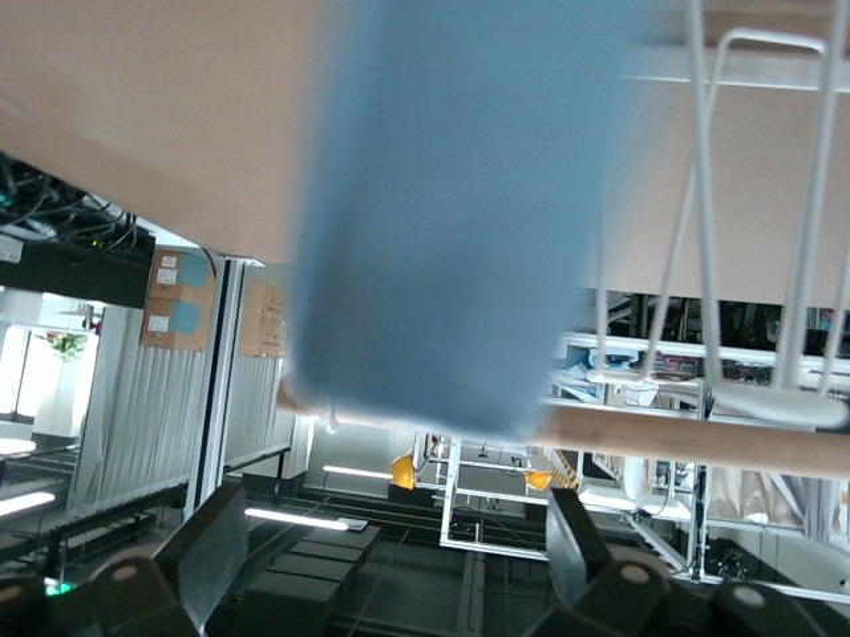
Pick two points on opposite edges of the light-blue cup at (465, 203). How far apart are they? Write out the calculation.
Physical size ≈ 7.5 cm
Opposite edges: (310, 178), (600, 226)
Size in the image = √((600 − 310)² + (226 − 178)²) = 294 px
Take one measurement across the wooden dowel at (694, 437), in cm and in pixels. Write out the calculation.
Physical size ≈ 1.2 cm
Opposite edges: (692, 461), (696, 420)
Size in the image = √((696 − 692)² + (461 − 420)²) = 41 px
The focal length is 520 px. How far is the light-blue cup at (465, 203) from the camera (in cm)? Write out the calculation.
Distance from the camera = focal length × physical size ÷ size in the image = 520 × 7.5 ÷ 294 = 13.3 cm
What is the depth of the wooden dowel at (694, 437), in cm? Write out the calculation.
Distance from the camera = focal length × physical size ÷ size in the image = 520 × 1.2 ÷ 41 = 15.2 cm
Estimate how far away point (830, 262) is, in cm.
53.4
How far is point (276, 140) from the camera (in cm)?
38.2
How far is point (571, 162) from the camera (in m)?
0.13
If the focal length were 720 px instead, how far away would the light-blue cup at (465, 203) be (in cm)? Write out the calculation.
Distance from the camera = focal length × physical size ÷ size in the image = 720 × 7.5 ÷ 294 = 18.4 cm
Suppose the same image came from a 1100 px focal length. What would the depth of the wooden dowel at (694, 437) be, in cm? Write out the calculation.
Distance from the camera = focal length × physical size ÷ size in the image = 1100 × 1.2 ÷ 41 = 32.2 cm
